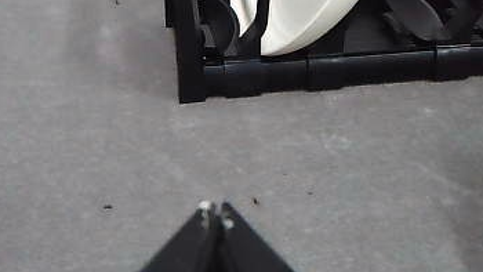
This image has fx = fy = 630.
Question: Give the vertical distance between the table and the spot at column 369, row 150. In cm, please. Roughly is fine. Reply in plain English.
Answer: It's 0 cm up.

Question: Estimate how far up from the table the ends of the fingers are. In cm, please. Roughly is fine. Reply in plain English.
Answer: I'd estimate 12 cm.

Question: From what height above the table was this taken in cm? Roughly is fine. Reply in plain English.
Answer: It's 21 cm up.

